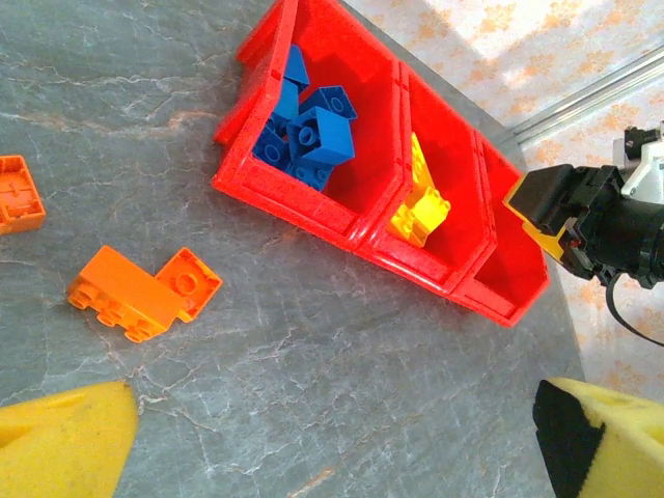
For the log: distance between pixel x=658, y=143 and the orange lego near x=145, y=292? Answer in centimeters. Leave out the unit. 40.8
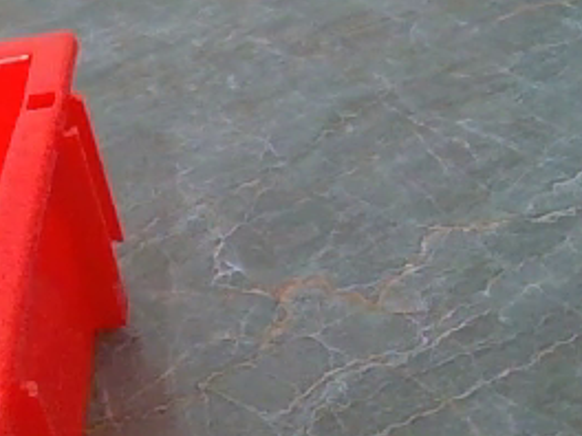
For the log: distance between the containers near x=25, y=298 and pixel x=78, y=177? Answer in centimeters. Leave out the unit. 5.7
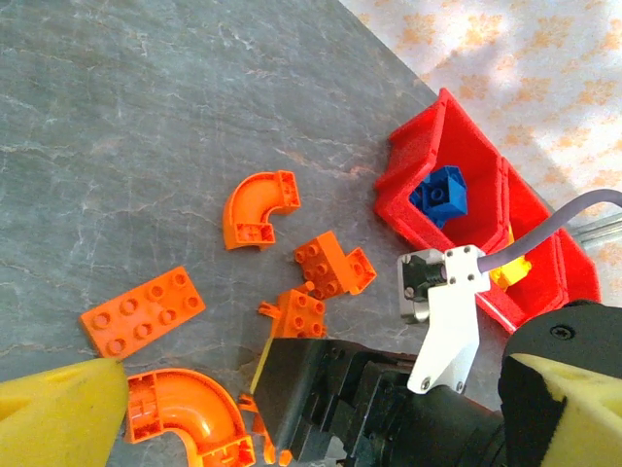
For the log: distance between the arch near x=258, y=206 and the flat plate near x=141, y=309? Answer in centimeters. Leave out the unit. 11.5
